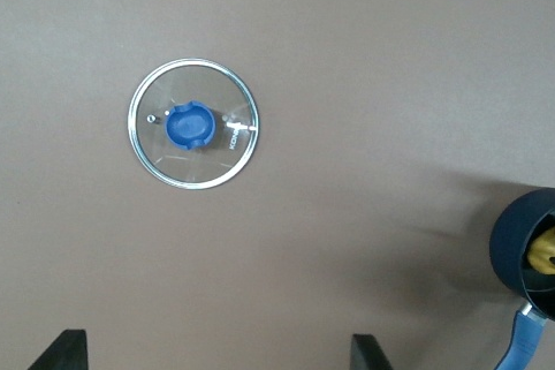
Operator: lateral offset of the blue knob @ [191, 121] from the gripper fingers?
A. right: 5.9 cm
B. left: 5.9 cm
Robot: B
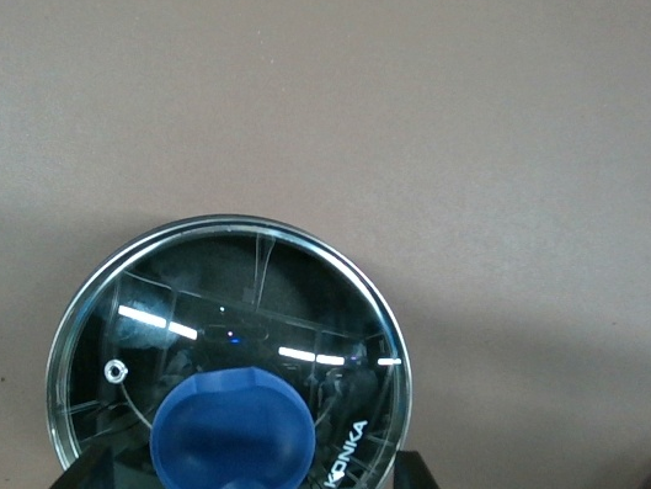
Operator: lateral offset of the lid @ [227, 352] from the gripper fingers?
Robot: left: 2.0 cm
